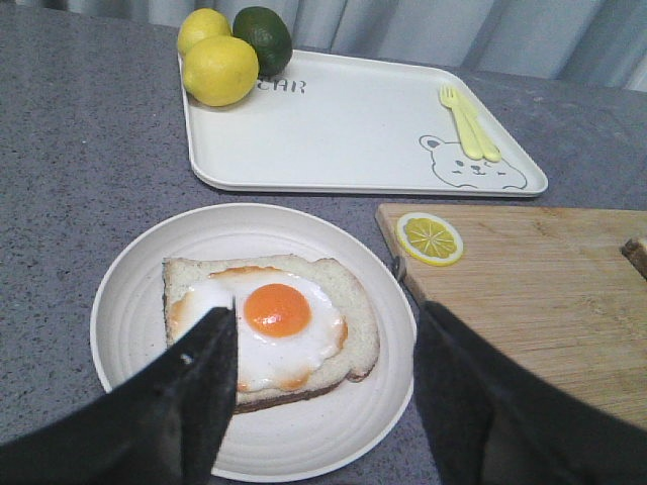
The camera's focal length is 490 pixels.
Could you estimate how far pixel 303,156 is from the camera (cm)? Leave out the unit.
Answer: 47.9
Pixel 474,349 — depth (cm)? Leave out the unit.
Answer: 8.9
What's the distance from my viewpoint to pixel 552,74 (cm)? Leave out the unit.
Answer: 82.7
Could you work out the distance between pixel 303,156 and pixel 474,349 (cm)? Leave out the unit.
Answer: 40.2
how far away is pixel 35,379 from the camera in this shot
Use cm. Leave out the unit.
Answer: 27.0
